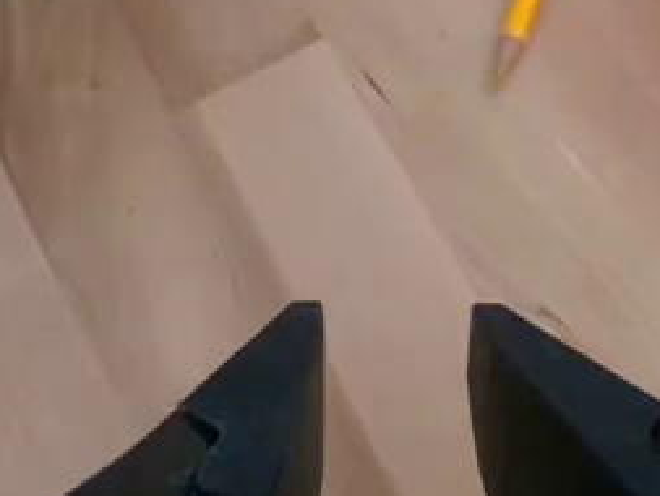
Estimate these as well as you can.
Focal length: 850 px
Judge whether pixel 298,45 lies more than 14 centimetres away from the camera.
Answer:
yes
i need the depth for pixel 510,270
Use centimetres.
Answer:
approximately 21.6 centimetres
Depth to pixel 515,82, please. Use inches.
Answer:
approximately 9.0 inches
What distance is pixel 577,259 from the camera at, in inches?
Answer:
approximately 8.6 inches
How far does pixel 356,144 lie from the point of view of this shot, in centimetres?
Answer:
approximately 22.4 centimetres
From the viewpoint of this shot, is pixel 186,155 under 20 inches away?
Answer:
yes
